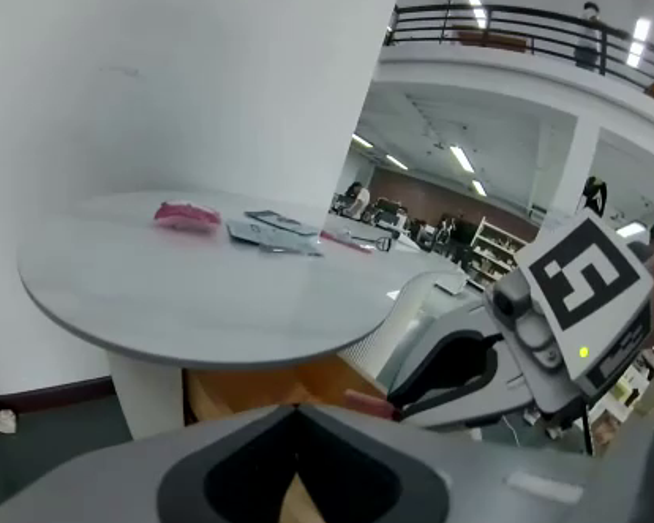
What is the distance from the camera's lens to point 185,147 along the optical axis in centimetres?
54.1

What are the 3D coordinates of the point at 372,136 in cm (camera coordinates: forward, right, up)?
(479.0, 96.0, 259.5)

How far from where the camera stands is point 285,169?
802 mm

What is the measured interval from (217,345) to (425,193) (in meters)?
6.134

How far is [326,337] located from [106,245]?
24.5 cm

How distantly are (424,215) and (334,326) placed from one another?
5.915 meters

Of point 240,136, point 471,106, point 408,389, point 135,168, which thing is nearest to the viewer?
point 408,389

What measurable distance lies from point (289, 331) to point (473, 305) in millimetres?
152

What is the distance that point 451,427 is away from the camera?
0.454 feet

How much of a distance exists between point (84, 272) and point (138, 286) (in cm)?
5.5

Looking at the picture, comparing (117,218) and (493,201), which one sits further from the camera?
(493,201)

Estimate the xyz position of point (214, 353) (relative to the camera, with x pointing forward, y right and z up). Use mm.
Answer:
(129, -69, -56)

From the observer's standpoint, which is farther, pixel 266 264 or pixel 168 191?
pixel 168 191

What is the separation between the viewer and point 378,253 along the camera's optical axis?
56.8 cm

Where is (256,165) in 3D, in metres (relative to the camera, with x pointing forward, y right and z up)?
(0.717, -0.214, 0.309)

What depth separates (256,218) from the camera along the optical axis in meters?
0.485

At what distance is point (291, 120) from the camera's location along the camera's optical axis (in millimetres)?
734

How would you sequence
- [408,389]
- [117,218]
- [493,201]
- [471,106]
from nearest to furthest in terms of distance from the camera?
[408,389] → [117,218] → [471,106] → [493,201]

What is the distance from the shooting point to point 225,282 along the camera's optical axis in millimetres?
213

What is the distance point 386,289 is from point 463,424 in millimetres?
224

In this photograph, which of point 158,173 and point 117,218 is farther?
point 158,173

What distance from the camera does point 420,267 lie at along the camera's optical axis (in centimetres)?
59.4

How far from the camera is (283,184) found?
82.2cm
